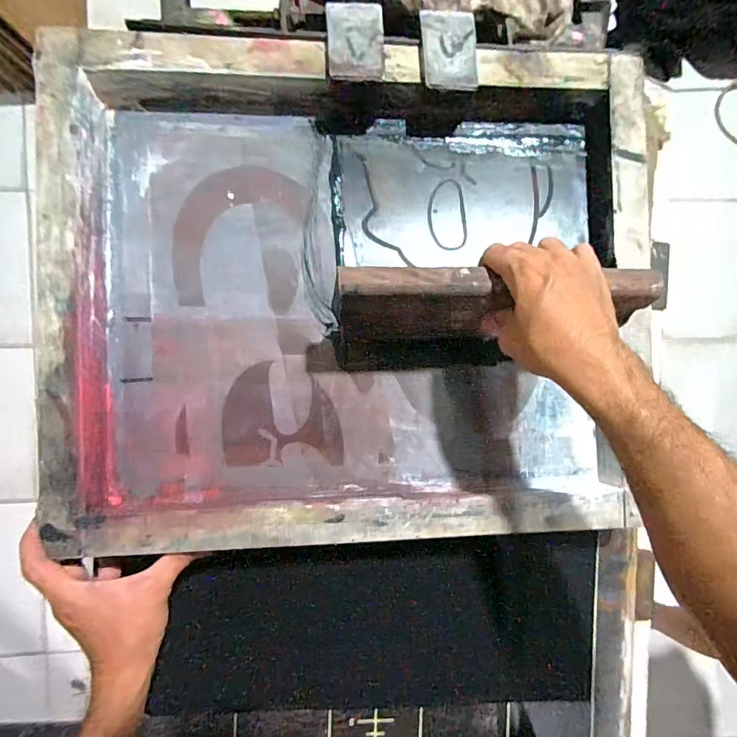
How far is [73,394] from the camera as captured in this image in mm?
413

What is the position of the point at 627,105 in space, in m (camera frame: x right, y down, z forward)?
(0.266, -0.263, 0.470)

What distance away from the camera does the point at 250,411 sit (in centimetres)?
45.7

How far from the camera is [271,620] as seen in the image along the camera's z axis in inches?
19.84

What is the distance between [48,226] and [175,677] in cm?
46.3

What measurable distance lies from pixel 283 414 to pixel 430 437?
151 millimetres

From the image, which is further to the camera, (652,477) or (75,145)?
(75,145)

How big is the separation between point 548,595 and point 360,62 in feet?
1.935

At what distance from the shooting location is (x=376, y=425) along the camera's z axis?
18.02 inches

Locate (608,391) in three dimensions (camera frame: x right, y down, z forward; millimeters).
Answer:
(157, 16, 281)

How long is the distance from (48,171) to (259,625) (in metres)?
0.498

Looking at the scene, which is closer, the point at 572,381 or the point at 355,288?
the point at 572,381

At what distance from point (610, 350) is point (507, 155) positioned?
0.292 meters

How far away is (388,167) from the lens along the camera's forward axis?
497mm

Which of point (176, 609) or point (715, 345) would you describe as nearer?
point (176, 609)

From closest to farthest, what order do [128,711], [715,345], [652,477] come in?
[652,477] < [128,711] < [715,345]

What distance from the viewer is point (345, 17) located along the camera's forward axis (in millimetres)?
460

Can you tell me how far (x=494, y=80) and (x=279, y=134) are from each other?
0.221 meters

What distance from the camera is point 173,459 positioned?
0.449 metres

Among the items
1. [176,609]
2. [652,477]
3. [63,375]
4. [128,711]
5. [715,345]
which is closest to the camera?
[652,477]

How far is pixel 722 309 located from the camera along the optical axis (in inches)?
50.64

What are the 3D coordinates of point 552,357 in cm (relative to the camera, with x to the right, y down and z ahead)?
(12.8, -0.6, 30.4)

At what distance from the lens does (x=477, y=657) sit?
480 millimetres
